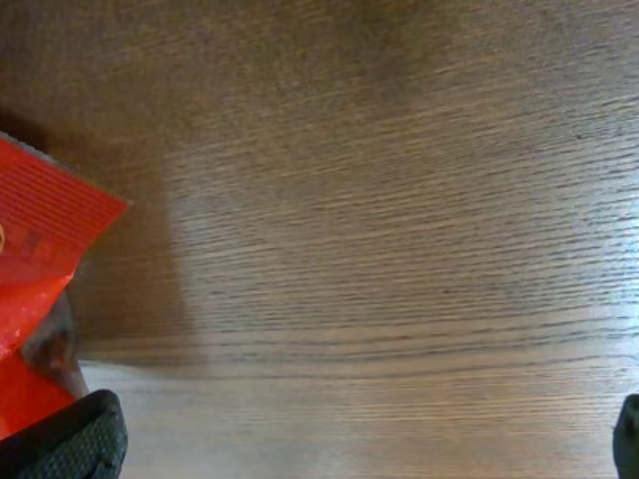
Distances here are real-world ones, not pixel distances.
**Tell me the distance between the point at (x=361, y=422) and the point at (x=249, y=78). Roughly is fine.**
I'd say 154 mm.

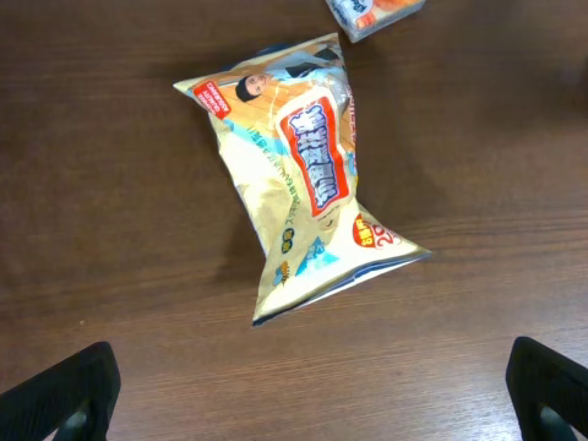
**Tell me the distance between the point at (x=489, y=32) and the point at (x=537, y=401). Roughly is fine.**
I'd say 373 mm.

